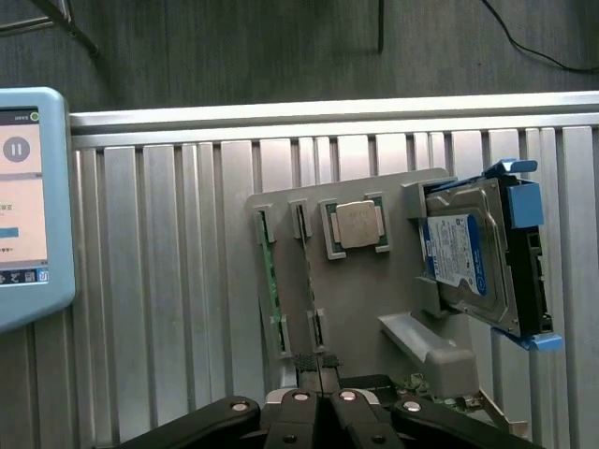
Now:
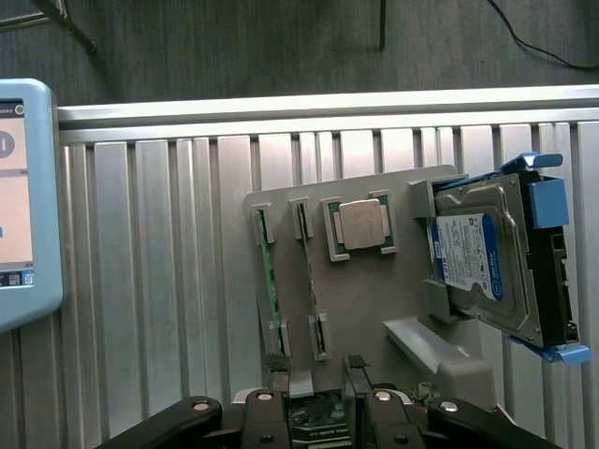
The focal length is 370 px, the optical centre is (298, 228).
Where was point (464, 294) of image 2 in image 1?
[453, 289]
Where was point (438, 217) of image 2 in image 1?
[429, 217]
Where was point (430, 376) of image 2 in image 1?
[420, 367]
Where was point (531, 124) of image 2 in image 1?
[518, 129]
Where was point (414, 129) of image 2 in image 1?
[407, 134]
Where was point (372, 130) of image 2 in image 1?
[368, 135]
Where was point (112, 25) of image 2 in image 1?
[115, 29]
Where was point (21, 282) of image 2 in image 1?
[36, 279]
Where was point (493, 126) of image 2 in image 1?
[482, 131]
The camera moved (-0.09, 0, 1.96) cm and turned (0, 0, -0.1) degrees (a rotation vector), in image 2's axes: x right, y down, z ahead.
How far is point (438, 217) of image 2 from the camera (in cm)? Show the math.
Match in image 1: (429, 217)
Lens distortion: small
With the camera's turn undone = (429, 217) rotated by (0, 0, 0.1) degrees = (429, 217)
Parallax in x = 429 - 438 = -9 px, too small to triangulate
Depth ~ 31.5 cm
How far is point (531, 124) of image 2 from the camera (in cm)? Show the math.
Match in image 1: (518, 129)
Lens distortion: small
With the camera's turn undone = (518, 129) rotated by (0, 0, 0.1) degrees = (518, 129)
Parallax in x = 518 - 531 = -13 px
Pixels from centre = 518 - 298 = 220 px
Depth = (focal length * move right - pixels from centre * move ahead) / parallax = (370 * (-0.09) - 220 * 1.96) / (-13) = (-33.3 - 431.2) / (-13) = -464.5 / (-13) = 35.7 cm
